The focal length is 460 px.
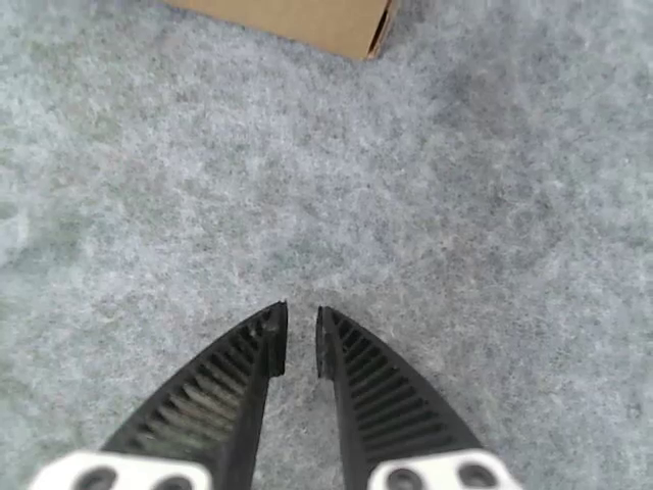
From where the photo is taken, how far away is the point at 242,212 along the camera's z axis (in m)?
0.14

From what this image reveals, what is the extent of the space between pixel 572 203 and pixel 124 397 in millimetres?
150

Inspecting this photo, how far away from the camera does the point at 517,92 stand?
15.2 centimetres

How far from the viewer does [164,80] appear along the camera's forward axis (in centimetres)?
14.2

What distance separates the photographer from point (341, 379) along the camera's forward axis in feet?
0.33

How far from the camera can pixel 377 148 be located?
0.15 meters

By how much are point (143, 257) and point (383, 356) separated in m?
0.08

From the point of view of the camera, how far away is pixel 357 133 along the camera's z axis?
0.15 meters

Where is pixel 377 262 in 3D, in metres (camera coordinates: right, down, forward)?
(0.013, 0.005, 0.142)

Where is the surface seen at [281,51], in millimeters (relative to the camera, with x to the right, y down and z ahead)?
(-17, -62, 146)

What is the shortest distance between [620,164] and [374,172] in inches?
3.26

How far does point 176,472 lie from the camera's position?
0.230ft

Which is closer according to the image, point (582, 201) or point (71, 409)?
point (71, 409)

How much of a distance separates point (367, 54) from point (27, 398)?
14.2 cm

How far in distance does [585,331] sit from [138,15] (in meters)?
0.17

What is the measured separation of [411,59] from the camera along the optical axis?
15.0cm

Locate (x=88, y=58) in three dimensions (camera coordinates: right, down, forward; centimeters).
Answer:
(-7.5, -5.7, 14.0)

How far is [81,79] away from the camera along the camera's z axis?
0.458 ft

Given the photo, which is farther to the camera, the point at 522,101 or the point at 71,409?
the point at 522,101
